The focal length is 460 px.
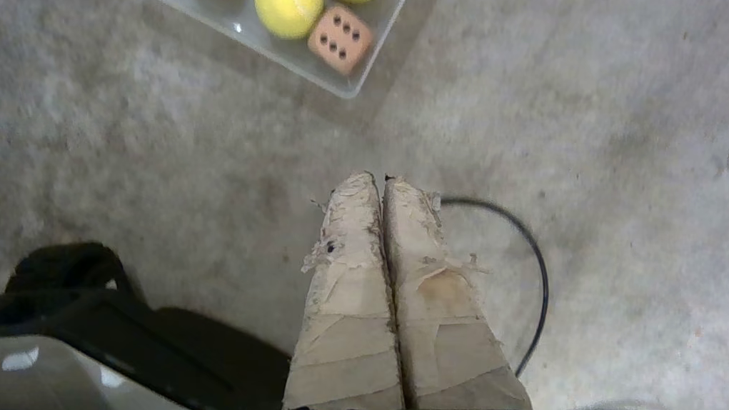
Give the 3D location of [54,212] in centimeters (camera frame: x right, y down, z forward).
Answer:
(-36.5, 0.9, 51.4)

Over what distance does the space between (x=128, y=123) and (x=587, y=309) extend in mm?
563

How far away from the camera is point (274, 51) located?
47.7 centimetres

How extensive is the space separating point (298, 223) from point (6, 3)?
385 millimetres

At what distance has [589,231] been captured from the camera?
519 millimetres

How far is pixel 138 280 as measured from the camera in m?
0.53

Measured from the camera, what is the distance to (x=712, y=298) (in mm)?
543

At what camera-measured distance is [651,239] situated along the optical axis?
1.715ft

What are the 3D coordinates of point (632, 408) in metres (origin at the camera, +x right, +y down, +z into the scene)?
(0.333, 0.255, 0.576)

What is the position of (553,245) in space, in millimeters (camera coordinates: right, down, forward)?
(211, 46, 523)

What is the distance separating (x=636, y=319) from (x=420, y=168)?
313 millimetres

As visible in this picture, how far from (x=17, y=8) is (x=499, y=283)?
1.982 feet

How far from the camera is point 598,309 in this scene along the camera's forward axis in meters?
0.54

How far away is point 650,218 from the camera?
51.8cm

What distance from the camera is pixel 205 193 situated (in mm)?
509

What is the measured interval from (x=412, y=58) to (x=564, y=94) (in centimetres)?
16.2

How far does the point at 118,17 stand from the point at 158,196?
0.19m

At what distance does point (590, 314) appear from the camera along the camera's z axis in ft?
1.78
